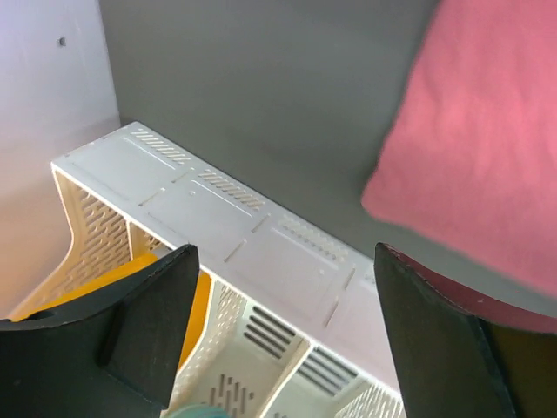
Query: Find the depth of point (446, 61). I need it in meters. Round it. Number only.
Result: 0.17
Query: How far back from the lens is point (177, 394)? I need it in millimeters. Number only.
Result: 334
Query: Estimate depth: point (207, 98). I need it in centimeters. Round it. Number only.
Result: 27
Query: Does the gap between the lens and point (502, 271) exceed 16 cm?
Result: yes
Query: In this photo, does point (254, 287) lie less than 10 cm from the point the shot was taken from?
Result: no
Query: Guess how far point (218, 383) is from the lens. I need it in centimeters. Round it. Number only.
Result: 41
